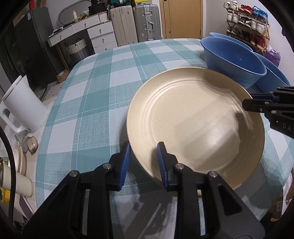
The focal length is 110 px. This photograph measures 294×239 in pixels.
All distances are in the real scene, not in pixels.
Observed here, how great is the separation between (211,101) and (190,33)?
2.935 m

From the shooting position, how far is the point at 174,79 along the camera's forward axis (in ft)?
0.689

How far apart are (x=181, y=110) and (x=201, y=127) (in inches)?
1.75

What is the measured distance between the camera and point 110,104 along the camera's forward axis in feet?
0.837

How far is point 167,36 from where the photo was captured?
215.1 centimetres

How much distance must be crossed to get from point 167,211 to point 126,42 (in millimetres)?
2070

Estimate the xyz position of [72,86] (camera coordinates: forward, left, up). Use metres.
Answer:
(0.348, 0.268, 0.107)

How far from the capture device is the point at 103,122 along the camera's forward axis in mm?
224

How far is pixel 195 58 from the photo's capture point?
366mm

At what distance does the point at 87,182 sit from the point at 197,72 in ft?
0.823

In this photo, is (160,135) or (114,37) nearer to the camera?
(160,135)

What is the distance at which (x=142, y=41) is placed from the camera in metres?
1.652

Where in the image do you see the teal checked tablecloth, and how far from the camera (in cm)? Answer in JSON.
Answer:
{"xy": [102, 95], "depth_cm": 27.9}

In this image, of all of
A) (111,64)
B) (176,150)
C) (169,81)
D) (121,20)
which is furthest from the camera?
(121,20)

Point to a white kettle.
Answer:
(22, 106)

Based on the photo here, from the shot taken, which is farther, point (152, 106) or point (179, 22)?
point (179, 22)

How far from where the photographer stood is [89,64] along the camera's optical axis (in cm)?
45.5

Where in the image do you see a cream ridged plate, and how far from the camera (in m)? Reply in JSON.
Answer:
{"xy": [194, 121], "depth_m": 0.175}

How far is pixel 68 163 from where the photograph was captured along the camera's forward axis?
6.72 inches

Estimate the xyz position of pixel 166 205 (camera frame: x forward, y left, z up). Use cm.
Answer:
(11.9, -3.1, -12.6)
